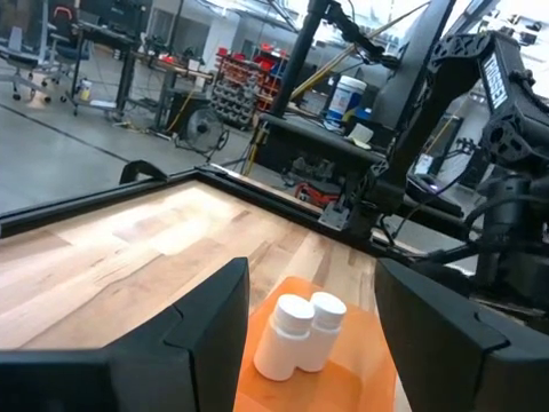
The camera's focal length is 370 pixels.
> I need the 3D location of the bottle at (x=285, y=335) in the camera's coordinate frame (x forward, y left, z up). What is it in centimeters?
(32.3, -0.5, -11.0)
